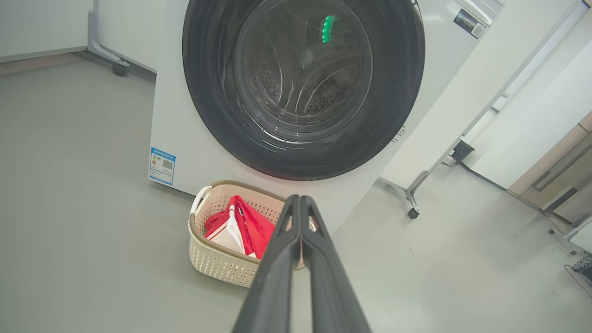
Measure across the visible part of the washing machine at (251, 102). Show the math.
Actual size ≈ 61.8 cm
Endpoints: (155, 93), (420, 119)
Size in pixels = √((420 - 155)² + (119 - 93)²) = 266 px
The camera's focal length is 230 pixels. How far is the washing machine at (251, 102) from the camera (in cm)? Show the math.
Distance from the camera = focal length · actual size / size in pixels = 230 · 61.8 / 266 = 53.4 cm
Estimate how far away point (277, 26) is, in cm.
45.9
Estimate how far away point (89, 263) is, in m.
0.39
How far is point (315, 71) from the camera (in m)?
0.50
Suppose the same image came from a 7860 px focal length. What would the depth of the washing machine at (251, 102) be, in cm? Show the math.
Distance from the camera = focal length · actual size / size in pixels = 7860 · 61.8 / 266 = 1826.1 cm
